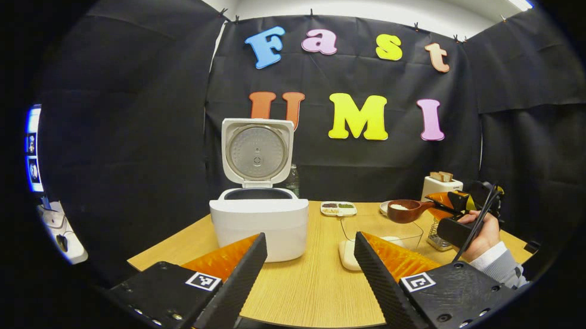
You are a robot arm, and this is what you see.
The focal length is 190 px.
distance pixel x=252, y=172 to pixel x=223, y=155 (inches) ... 4
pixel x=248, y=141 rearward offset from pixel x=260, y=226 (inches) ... 7
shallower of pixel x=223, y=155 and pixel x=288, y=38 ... pixel x=223, y=155
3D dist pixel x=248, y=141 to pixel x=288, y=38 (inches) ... 37
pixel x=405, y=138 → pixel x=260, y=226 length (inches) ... 37
